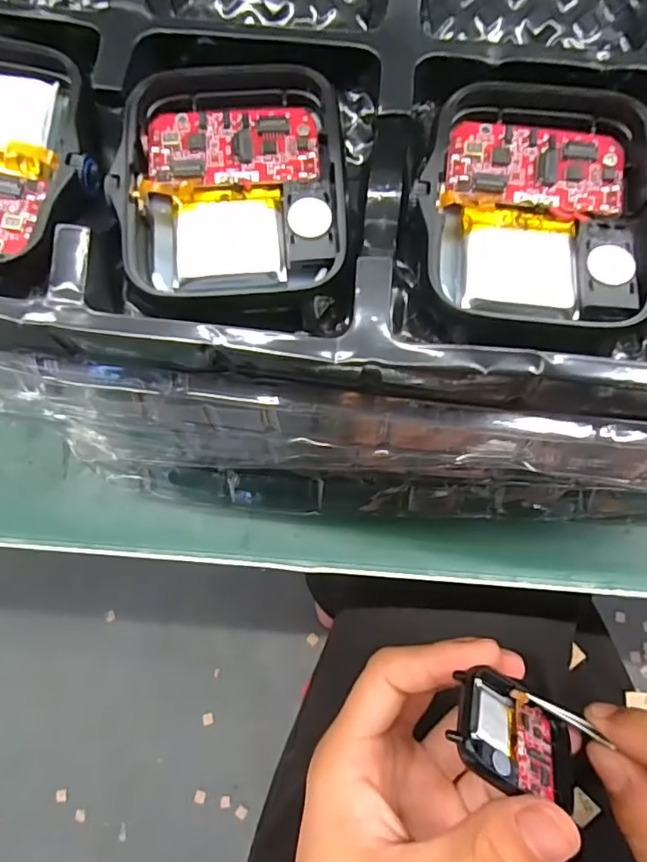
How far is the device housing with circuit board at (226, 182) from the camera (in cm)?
9.1
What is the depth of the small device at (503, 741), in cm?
18.4
